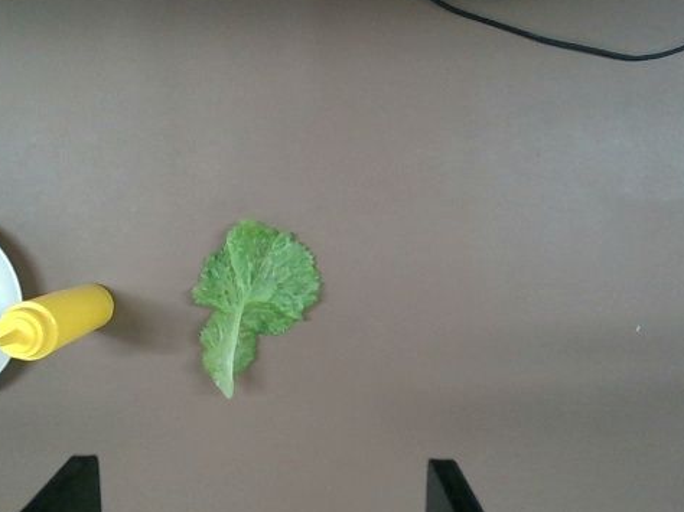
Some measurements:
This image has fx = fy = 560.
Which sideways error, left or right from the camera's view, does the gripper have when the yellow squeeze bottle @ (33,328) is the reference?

Right.

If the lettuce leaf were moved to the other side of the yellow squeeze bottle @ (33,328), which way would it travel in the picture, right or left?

Left.

